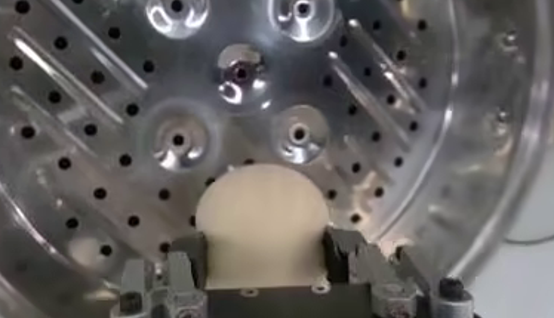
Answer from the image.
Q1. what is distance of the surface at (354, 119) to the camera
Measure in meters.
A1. 0.302 m

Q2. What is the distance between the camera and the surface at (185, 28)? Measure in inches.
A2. 10.1 in

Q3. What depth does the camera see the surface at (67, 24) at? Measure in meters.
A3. 0.237 m

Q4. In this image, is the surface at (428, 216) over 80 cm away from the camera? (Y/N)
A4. N

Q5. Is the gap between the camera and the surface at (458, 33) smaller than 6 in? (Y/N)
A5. N

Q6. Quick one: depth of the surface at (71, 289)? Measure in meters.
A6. 0.237 m

